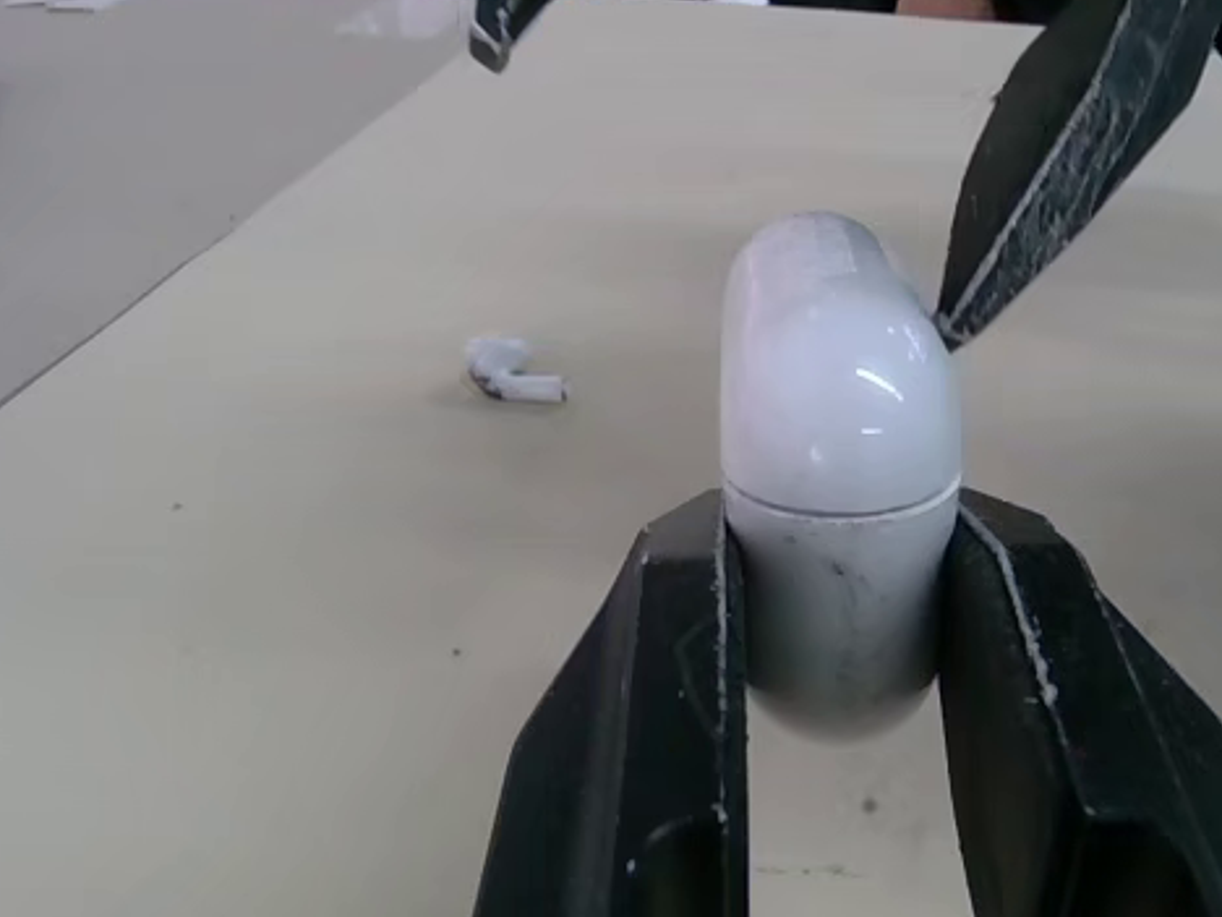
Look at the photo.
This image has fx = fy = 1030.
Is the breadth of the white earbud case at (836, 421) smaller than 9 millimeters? No.
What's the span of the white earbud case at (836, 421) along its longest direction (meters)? Around 0.047 meters.
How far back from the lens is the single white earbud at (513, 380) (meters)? Around 0.260 meters.
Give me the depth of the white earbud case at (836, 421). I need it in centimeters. Around 7.8 centimeters.
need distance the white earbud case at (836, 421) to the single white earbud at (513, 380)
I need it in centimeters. Around 19.5 centimeters.
